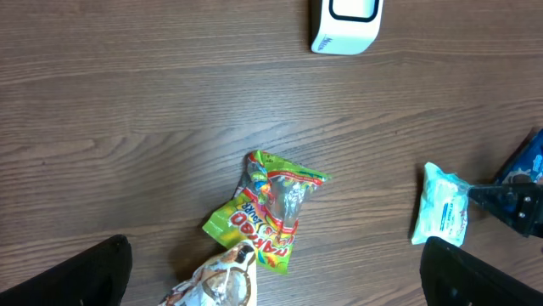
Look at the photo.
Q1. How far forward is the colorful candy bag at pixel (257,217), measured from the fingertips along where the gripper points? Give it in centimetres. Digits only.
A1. 22.2

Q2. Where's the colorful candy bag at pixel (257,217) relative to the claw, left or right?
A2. left

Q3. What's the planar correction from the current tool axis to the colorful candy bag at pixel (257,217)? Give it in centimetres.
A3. left by 2.1; down by 16.5

